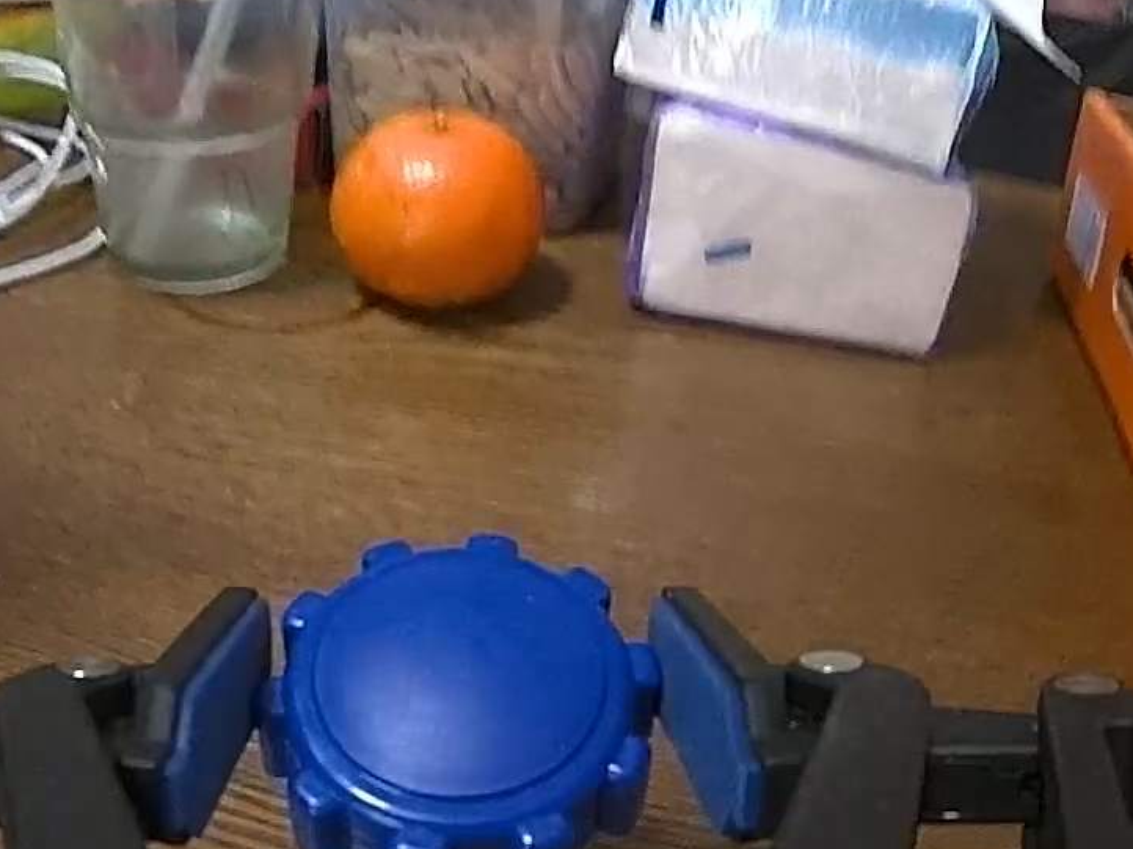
Along the camera's axes, how far is it from the blue ridged cap @ <459, 708> to the orange @ <441, 192> in each of left/right, up/down and forward/back? Roughly is fine. left by 1 cm; up by 8 cm; forward by 21 cm
Does the orange @ <441, 192> measure wider than 10 cm? Answer yes or no. no
